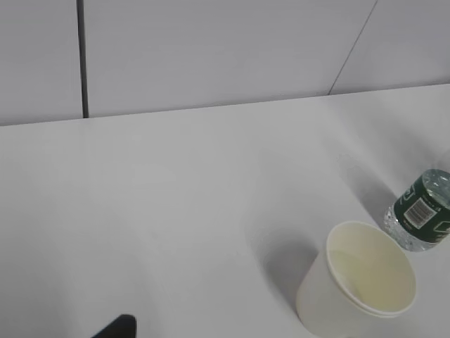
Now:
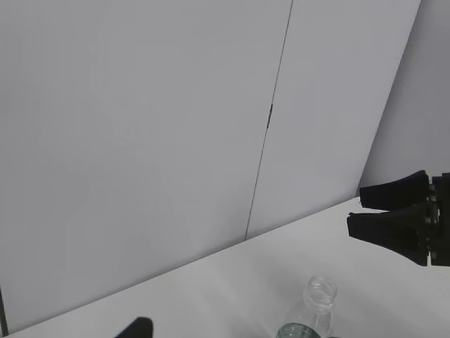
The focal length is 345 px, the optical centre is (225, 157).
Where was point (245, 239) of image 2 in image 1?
[328, 93]
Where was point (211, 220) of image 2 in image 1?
[304, 55]
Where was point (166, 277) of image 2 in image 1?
[243, 107]
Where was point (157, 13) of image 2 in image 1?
out of view
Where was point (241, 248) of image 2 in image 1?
[324, 100]
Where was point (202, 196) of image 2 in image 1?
[305, 18]
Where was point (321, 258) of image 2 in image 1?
[412, 128]
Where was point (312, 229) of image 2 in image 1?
[404, 101]
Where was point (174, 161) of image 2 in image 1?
out of view
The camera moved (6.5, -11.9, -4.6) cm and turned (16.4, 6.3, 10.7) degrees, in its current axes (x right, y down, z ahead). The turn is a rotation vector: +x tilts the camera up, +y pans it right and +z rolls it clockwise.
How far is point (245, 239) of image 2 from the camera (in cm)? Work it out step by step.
Match in image 1: (328, 93)
Lens distortion: small
Without the rotation = (328, 93) rotated by (-16.4, -6.3, -10.7) degrees = (282, 179)
Parallax in y = 179 - 239 = -60 px
Pixels from centre = 179 - 157 = 22 px
Depth = (focal length · move down - pixels from centre · move ahead) / parallax = (345 · (-11.9) - 22 · (-4.6)) / (-60) = (-4105.5 - (-101.2)) / (-60) = -4004.3 / (-60) = 66.7 cm
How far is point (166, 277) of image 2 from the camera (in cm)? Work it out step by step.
Match in image 1: (243, 107)
Lens distortion: small
Without the rotation = (243, 107) rotated by (-16.4, -6.3, -10.7) degrees = (205, 207)
Parallax in y = 207 - 277 = -70 px
Pixels from centre = 207 - 157 = 50 px
Depth = (focal length · move down - pixels from centre · move ahead) / parallax = (345 · (-11.9) - 50 · (-4.6)) / (-70) = (-4105.5 - (-230)) / (-70) = -3875.5 / (-70) = 55.4 cm
